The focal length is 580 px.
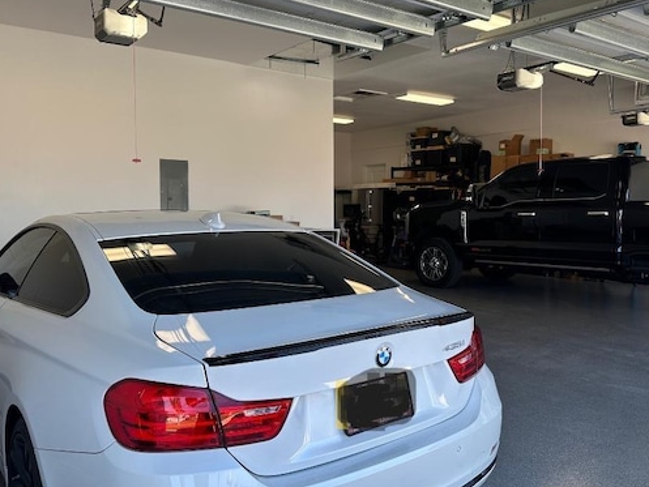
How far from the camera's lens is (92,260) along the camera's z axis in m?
2.11

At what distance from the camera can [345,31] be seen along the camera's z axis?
13.7ft

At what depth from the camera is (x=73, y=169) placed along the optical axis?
7.22 meters

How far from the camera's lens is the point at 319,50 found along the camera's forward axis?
26.5 ft

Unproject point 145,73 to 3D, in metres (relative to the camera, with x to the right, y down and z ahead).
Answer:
(-2.39, -2.27, 7.69)

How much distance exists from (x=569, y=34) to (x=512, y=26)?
3.85 feet

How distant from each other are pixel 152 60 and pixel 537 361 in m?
6.07

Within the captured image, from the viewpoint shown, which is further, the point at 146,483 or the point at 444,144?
the point at 444,144

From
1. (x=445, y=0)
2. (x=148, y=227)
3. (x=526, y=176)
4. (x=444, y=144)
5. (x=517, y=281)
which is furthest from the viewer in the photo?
(x=444, y=144)

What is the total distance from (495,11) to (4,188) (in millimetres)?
5781

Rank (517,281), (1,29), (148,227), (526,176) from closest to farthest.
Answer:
(148,227) < (1,29) < (526,176) < (517,281)

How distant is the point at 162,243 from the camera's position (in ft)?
7.65

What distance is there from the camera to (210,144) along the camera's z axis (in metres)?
8.35

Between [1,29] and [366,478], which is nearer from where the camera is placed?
[366,478]

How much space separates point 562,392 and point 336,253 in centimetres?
240

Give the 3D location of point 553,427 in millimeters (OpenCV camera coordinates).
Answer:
(1383, 1112, 3501)

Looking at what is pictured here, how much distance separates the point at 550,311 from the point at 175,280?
6.09m

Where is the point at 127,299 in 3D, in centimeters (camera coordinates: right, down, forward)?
(-64, 18, 189)

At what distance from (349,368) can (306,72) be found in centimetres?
815

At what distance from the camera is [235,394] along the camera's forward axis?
1.52 metres

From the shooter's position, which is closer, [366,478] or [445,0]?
[366,478]

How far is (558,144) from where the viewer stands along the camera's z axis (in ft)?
39.9

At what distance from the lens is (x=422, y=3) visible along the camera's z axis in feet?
11.6
